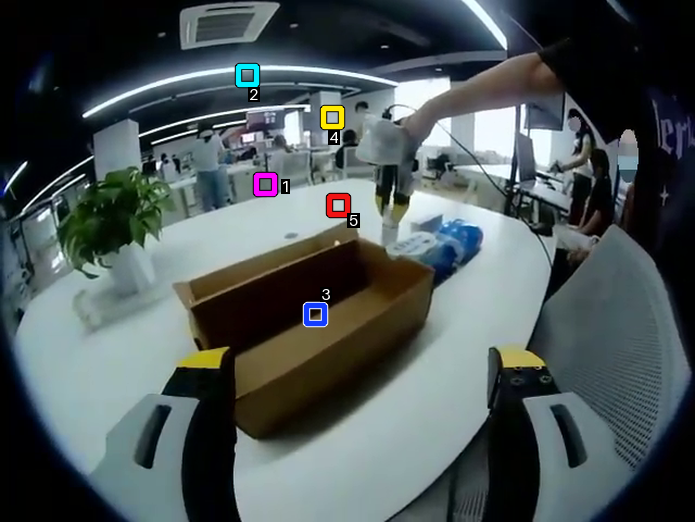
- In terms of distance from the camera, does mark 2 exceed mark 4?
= no
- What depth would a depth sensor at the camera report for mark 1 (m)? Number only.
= 3.01
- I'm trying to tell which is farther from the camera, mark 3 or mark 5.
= mark 5
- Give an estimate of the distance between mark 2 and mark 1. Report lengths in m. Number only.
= 3.05
